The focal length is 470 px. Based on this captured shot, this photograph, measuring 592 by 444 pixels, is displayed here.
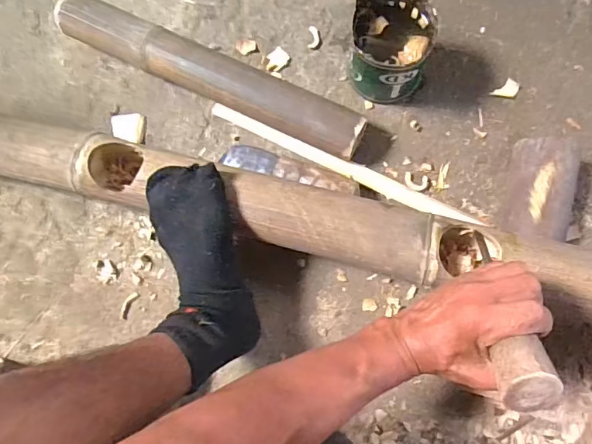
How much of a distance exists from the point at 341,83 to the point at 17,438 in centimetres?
51.0

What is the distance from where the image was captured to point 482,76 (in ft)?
1.981

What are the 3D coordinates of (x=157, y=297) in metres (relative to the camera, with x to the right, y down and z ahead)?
(-0.178, 0.098, 0.629)

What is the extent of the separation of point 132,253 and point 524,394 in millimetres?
498

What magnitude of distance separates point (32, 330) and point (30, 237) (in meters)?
0.123

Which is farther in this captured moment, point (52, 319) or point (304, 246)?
point (52, 319)

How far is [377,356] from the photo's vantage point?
400 millimetres

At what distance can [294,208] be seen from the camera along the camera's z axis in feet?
1.676

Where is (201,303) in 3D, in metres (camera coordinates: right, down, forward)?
(-0.098, 0.086, 0.508)

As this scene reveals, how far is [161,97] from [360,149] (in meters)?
0.288

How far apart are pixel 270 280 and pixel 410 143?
0.841ft

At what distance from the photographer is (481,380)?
0.377 m

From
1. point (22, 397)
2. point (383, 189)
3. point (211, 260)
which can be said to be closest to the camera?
point (22, 397)

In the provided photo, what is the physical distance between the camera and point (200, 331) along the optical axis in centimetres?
47.3

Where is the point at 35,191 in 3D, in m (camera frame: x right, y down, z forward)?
(-0.359, -0.044, 0.681)

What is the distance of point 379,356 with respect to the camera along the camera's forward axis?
40.0 cm

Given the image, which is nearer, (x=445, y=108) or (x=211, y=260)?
(x=211, y=260)

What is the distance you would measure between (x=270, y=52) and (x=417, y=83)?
0.207m

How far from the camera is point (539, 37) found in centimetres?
60.3

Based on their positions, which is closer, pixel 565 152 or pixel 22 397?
pixel 22 397

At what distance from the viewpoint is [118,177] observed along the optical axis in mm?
611

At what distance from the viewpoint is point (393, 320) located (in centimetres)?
42.7

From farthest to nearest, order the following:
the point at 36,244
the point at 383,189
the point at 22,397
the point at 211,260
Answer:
1. the point at 36,244
2. the point at 383,189
3. the point at 211,260
4. the point at 22,397
